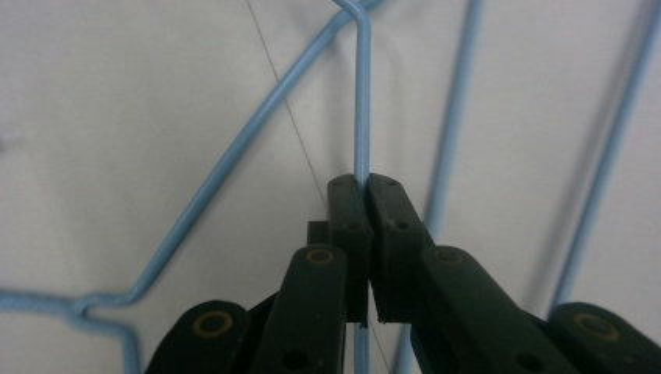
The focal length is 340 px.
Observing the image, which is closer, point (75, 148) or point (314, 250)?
point (314, 250)

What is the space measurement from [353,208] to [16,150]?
0.399 ft

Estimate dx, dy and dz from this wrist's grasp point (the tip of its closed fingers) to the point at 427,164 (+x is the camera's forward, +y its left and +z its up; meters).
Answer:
(0.011, -0.027, 0.015)

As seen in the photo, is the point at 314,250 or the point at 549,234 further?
the point at 549,234

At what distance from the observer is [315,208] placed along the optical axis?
0.397 ft

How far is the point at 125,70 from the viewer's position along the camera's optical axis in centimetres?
12.0

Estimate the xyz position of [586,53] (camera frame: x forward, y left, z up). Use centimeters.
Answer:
(12.8, -9.8, 5.0)

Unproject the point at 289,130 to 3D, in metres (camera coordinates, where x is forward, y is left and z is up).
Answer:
(0.122, 0.015, 0.020)

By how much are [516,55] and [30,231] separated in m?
0.186

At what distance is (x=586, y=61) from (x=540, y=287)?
0.087 meters

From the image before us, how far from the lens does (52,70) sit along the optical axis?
0.119 metres

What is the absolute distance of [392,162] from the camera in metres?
0.123

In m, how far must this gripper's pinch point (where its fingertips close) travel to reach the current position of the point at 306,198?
0.019

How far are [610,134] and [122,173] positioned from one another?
0.588 feet

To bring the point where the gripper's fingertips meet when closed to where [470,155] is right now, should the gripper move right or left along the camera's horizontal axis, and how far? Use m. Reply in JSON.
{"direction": "right", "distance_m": 0.043}

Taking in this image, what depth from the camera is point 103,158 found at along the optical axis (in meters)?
0.119

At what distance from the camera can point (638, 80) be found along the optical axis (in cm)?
12.8

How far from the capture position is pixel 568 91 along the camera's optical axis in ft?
0.416

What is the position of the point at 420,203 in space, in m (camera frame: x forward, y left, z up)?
(0.122, -0.033, -0.006)

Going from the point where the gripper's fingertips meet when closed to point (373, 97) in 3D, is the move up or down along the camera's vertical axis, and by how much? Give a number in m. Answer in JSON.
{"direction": "up", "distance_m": 0.039}

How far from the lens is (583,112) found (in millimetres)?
126

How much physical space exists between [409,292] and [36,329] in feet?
0.414

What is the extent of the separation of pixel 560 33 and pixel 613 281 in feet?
0.310

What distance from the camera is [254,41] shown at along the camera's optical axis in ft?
0.403

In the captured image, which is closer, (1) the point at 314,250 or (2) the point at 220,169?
(1) the point at 314,250
